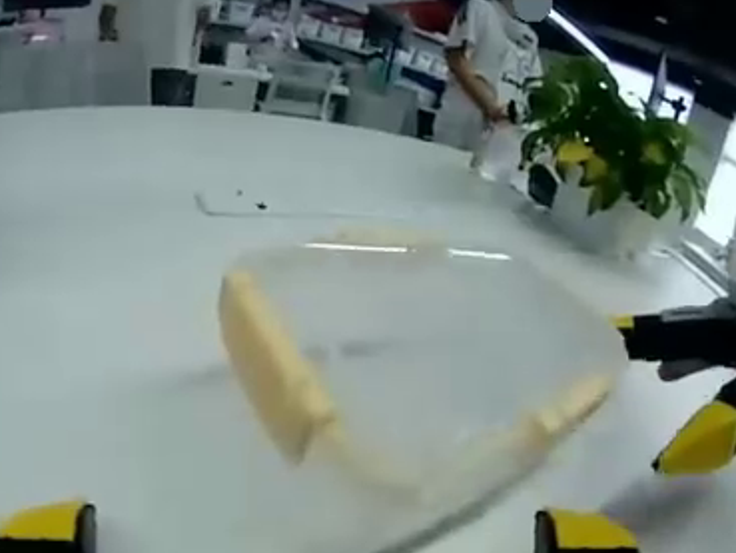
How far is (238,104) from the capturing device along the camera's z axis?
266.4 cm

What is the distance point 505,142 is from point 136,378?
926 mm

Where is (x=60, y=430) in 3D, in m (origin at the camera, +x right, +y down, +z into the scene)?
(-0.124, 0.061, 0.130)

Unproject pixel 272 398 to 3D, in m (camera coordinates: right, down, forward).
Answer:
(-0.024, 0.031, 0.104)

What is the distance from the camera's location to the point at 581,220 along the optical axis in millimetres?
667

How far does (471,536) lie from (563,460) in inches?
3.45

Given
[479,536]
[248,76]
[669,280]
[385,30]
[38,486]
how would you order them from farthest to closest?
[385,30] → [248,76] → [669,280] → [479,536] → [38,486]

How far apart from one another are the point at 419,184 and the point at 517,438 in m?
0.578

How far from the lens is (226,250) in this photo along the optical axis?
29.6 centimetres

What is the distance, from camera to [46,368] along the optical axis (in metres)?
0.153

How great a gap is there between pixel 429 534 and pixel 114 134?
0.634 meters

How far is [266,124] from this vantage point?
785 millimetres

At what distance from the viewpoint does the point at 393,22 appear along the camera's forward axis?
355.9 cm

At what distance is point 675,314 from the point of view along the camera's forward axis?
0.238 meters

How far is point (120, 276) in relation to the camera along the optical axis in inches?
9.15

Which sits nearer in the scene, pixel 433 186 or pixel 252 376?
pixel 252 376

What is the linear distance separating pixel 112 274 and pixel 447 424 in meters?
0.218

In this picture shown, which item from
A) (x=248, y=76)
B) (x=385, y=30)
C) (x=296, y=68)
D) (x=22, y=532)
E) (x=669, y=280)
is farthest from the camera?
(x=385, y=30)

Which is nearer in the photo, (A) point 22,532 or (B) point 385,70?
(A) point 22,532

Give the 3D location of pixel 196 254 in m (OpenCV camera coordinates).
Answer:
(-0.121, -0.017, 0.281)

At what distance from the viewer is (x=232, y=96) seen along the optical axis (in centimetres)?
262.1

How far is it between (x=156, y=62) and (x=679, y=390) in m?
2.571

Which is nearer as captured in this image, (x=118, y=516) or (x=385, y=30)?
(x=118, y=516)
